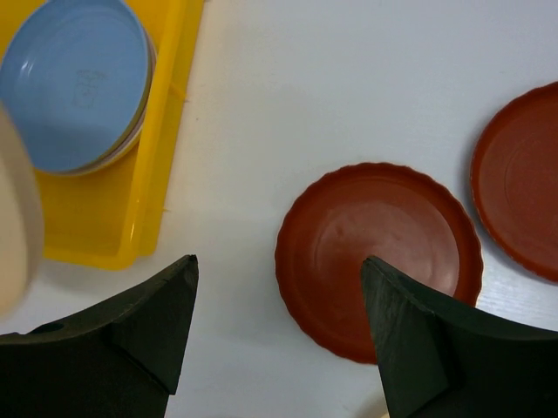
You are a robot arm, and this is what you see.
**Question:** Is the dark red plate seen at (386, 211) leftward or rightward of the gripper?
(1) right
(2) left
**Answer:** 1

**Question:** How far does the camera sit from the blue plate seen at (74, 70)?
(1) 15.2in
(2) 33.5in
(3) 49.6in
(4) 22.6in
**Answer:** 1

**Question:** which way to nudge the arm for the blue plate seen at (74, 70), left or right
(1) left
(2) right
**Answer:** 1

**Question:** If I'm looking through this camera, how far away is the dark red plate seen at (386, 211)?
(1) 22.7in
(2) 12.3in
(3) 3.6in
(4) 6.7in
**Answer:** 2

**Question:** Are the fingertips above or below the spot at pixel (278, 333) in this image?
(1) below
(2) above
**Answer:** 2

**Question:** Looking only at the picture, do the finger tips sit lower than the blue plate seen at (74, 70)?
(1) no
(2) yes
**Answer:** 2

